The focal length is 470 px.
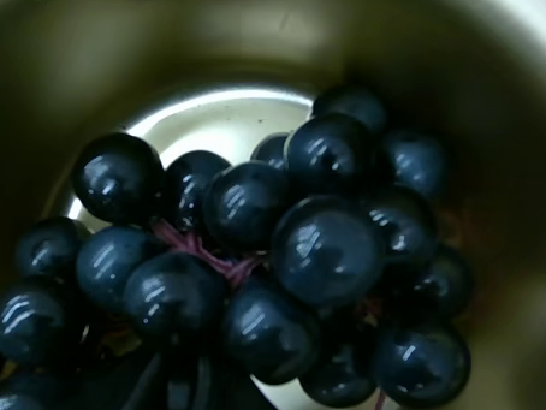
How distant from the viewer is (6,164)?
12.1 cm

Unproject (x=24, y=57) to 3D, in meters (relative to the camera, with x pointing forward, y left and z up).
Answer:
(0.101, 0.055, 0.033)

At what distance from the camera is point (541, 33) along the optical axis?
0.243ft

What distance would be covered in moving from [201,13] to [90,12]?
0.025m

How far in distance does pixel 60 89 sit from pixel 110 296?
56 millimetres

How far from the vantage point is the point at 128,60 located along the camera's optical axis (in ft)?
0.401

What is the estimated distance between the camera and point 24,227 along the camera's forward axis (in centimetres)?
13.7

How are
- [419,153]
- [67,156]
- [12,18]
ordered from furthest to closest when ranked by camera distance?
[67,156], [419,153], [12,18]

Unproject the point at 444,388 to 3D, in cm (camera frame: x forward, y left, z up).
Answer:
(9.4, -3.4, -3.7)

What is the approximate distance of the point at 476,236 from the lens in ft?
0.394

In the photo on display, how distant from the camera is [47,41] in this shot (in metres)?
0.101

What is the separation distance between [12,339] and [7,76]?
5.9 centimetres

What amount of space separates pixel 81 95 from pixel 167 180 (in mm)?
37

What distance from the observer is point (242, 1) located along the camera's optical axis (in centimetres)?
10.6

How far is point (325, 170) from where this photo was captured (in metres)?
0.104

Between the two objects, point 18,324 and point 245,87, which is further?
point 245,87

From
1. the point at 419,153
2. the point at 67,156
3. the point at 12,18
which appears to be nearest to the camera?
the point at 12,18

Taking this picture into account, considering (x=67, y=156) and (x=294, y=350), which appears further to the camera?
(x=67, y=156)

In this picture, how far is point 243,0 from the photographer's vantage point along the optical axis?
10.5 cm

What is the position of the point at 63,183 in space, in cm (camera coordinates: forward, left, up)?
(14.2, 6.6, 0.7)

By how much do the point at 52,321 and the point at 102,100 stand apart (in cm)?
6.5

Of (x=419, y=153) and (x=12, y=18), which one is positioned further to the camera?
(x=419, y=153)

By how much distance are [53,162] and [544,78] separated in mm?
124
